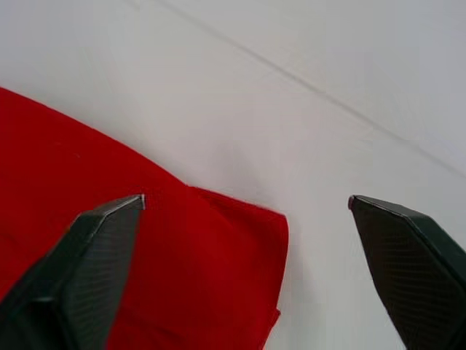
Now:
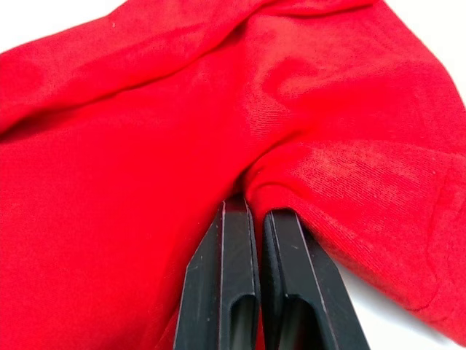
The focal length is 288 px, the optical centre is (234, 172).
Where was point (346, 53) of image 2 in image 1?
out of view
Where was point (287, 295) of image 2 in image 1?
on the gripper
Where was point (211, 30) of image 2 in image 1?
out of view
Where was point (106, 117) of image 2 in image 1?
out of view
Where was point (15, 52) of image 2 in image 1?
out of view
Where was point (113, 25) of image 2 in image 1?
out of view
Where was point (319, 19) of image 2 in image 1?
out of view
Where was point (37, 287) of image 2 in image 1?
out of view
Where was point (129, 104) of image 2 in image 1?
out of view
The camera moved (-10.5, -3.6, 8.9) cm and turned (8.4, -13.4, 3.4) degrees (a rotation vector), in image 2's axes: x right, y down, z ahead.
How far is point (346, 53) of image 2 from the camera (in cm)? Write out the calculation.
Match in image 1: out of view, so can't triangulate
Depth by eye ≈ 12.9 cm
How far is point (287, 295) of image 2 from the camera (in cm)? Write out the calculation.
Match in image 1: it moves with the camera, so can't triangulate
Depth by eye ≈ 5.7 cm
